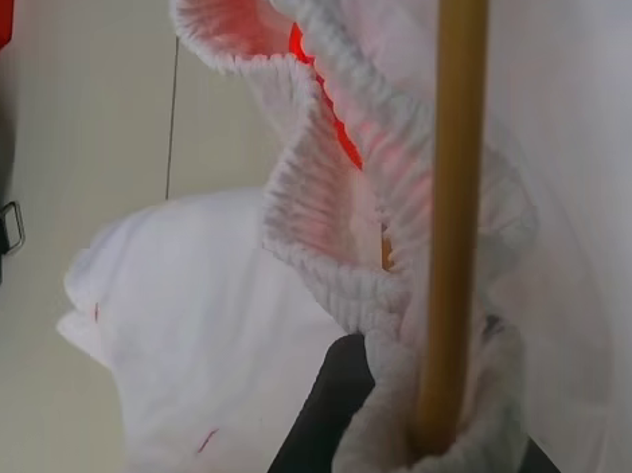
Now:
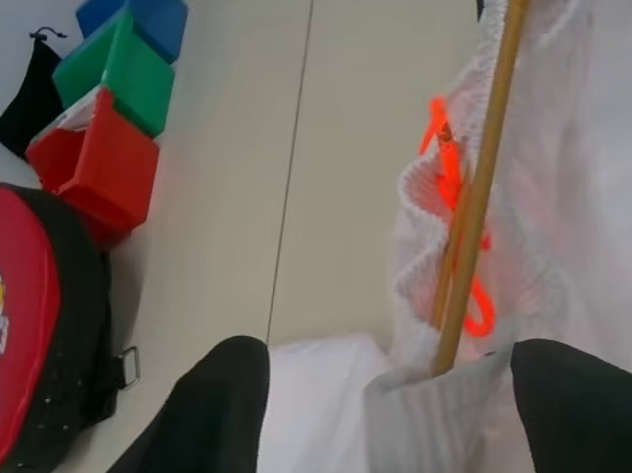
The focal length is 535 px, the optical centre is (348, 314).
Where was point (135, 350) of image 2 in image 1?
[15, 206]
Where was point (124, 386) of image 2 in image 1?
[7, 250]
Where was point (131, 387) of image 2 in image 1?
[15, 251]
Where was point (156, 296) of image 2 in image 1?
[32, 138]
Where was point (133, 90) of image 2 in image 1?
out of view
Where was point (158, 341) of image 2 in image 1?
[39, 194]
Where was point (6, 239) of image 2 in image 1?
out of view
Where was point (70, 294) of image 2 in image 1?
out of view
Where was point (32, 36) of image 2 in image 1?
out of view
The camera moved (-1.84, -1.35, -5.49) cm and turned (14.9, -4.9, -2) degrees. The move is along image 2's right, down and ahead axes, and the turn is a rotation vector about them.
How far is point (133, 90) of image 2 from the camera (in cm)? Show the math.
In image 1: out of view, so can't triangulate
Estimated depth ≈ 56.9 cm
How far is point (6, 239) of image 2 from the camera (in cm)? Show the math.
In image 1: out of view, so can't triangulate
Estimated depth ≈ 42.0 cm
